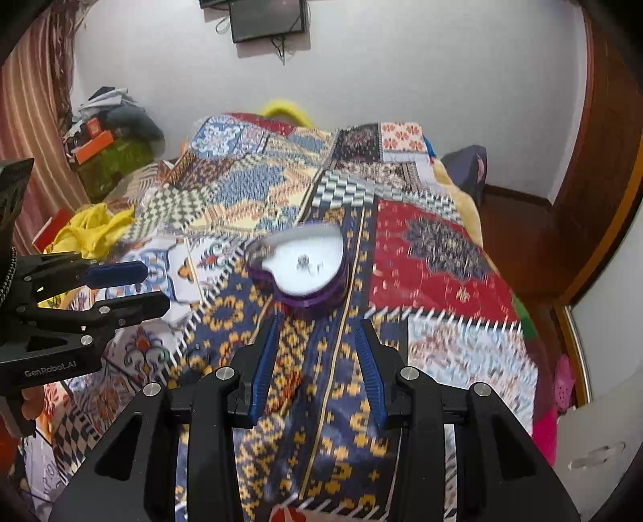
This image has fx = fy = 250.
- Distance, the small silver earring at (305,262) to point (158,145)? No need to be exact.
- 189 cm.
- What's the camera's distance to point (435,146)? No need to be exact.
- 128 cm.
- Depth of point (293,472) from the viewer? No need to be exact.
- 12 cm.
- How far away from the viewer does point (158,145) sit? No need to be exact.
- 143 cm.
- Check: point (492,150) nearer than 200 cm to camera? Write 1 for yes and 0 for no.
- 1
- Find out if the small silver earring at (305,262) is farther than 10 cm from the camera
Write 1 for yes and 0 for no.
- 1
